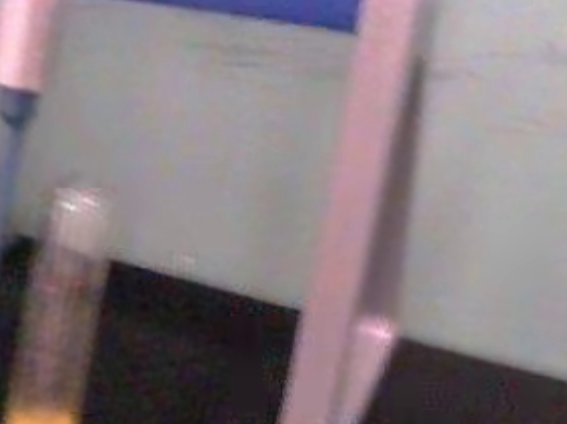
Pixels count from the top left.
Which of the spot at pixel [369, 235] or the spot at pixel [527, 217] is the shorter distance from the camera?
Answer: Measured from the camera, the closer of the spot at pixel [369, 235] and the spot at pixel [527, 217] is the spot at pixel [369, 235].
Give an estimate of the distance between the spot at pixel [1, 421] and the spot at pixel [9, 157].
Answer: The real-world distance between the spot at pixel [1, 421] and the spot at pixel [9, 157] is approximately 133 millimeters.
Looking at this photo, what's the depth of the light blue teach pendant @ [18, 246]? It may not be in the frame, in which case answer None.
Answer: None
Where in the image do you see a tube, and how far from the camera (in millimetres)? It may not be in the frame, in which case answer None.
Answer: [45, 395], 205 millimeters
